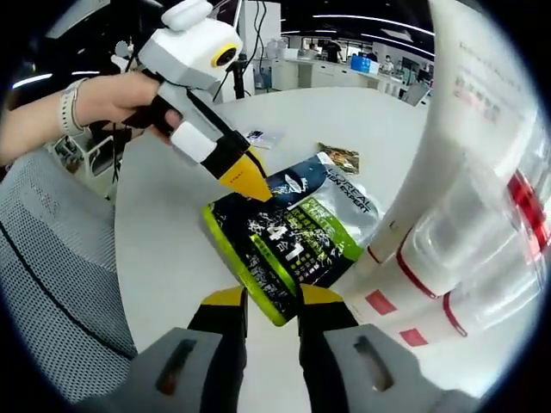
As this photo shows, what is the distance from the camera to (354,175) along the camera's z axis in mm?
208

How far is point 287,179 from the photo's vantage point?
180 millimetres

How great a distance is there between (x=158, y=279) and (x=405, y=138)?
487 millimetres

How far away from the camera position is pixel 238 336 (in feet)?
0.195

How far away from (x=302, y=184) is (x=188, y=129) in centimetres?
11.6

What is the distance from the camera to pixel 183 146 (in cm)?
11.3

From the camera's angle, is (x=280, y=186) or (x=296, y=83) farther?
(x=296, y=83)

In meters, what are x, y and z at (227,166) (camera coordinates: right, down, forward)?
(-0.035, -0.031, 0.134)

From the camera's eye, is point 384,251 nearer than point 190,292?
Yes

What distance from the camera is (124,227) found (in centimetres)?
15.8

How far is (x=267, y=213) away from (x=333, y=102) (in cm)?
44.0

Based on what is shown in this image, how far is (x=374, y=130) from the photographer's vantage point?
31.5cm

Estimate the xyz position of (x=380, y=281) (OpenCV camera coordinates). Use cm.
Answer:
(4.5, 3.2, 6.3)

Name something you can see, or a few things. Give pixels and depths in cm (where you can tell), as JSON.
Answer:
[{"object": "white tube", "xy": [469, 155]}, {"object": "sachet pack", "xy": [288, 241], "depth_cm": 14.2}]

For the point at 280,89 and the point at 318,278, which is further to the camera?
the point at 280,89

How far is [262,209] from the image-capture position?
0.160 metres

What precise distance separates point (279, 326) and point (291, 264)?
0.047 m

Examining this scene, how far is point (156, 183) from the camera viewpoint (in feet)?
0.674
